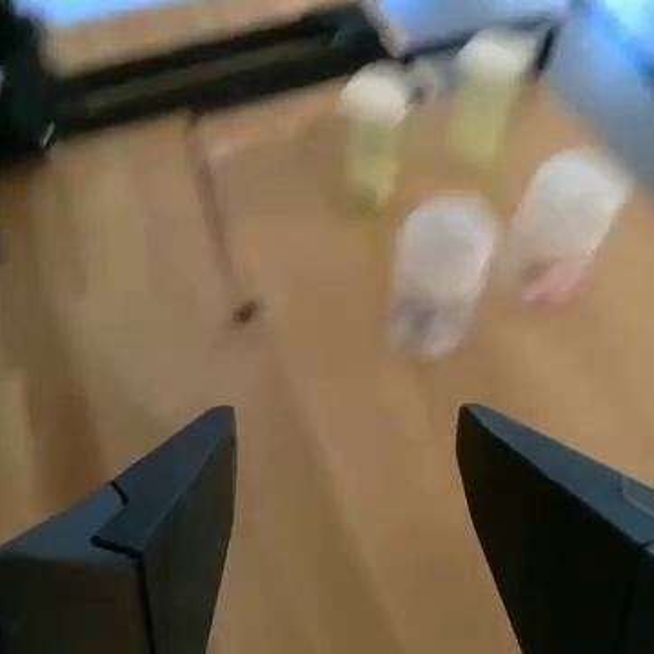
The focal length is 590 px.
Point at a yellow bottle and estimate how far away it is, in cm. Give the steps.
Position in the image: (375, 97)
Endpoints: (347, 136), (400, 136)
Apparent size = 400 - 347 = 53 px
True size ≈ 2.2 cm
Depth = focal length × true size / apparent size = 590 × 2.2 / 53 = 24.5 cm
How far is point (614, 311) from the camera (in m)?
0.26
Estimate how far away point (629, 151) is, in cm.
171.3
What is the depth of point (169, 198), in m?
0.50
